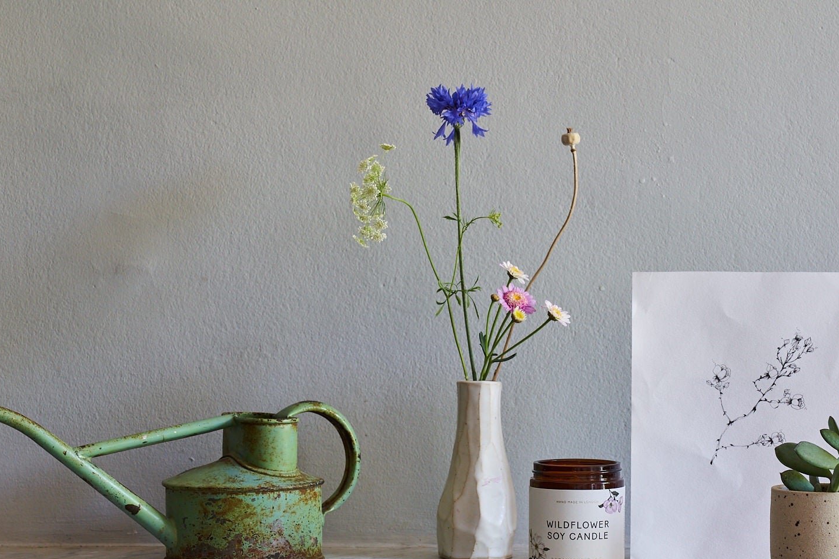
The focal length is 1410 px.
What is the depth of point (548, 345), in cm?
114.0
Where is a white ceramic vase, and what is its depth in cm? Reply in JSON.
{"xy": [477, 482], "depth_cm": 106.9}
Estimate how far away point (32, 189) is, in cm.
113.2
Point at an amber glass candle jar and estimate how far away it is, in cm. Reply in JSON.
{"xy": [576, 522], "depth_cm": 97.3}
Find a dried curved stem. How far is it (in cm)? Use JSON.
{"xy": [545, 255], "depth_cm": 110.6}
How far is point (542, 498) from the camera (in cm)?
97.9
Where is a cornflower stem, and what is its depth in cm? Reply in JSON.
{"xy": [461, 262], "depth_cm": 109.5}
